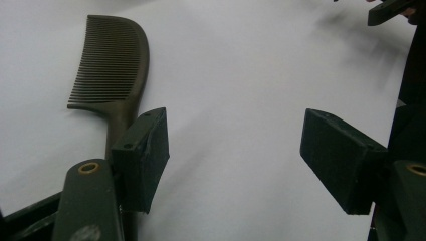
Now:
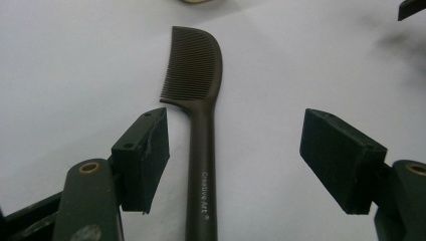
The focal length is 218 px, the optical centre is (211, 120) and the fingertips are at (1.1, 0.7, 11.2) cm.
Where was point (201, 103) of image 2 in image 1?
[121, 105]
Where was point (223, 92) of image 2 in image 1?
[150, 89]
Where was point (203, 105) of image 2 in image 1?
[123, 107]
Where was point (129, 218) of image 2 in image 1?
out of view
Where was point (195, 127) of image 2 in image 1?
[112, 133]
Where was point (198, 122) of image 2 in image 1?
[116, 127]
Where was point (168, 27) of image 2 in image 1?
[82, 16]
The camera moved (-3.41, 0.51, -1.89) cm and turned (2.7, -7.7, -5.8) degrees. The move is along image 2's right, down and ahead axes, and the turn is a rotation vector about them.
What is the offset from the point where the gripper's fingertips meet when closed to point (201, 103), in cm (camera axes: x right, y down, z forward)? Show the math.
Same point in image 1: (121, 105)
Lens distortion: small
Without the rotation = (121, 105) rotated by (-2.7, 7.7, 5.8) degrees = (155, 109)
Shift in x = 155 − 201 = -46 px
Pixels from centre = 155 − 211 = -56 px
Depth = (focal length × move right − pixels from centre × move ahead) ÷ shift = (218 × (-3.41) − (-56) × (-1.89)) ÷ (-46) = (-743.38 − 105.84) ÷ (-46) = -849.22 ÷ (-46) = 18.5 cm
Right of the camera = (x − centre x) × depth ÷ focal length = (201 − 211) × 18.5 ÷ 218 = -0.8 cm
Down from the camera = (y − centre y) × depth ÷ focal length = (103 − 120) × 18.5 ÷ 218 = -1.4 cm
Offset = (right, down, depth) − fingertips = (-0.8, -1.4, 18.5) − (1.1, 0.7, 11.2) = (-1.9, -2.1, 7.3) cm
Between the fingers? no
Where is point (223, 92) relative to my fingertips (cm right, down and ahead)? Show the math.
Same point in image 1: (150, 89)
Lens distortion: small
Without the rotation = (150, 89) rotated by (-2.7, 7.7, 5.8) degrees = (184, 96)
Shift in x = 184 − 223 = -39 px
Pixels from centre = 184 − 211 = -27 px
Depth = (focal length × move right − pixels from centre × move ahead) ÷ shift = (218 × (-3.41) − (-27) × (-1.89)) ÷ (-39) = (-743.38 − 51.03) ÷ (-39) = -794.41 ÷ (-39) = 20.4 cm
Right of the camera = (x − centre x) × depth ÷ focal length = (223 − 211) × 20.4 ÷ 218 = 1.1 cm
Down from the camera = (y − centre y) × depth ÷ focal length = (92 − 120) × 20.4 ÷ 218 = -2.6 cm
Offset = (right, down, depth) − fingertips = (1.1, -2.6, 20.4) − (1.1, 0.7, 11.2) = (0.0, -3.3, 9.2) cm
Between the fingers? no
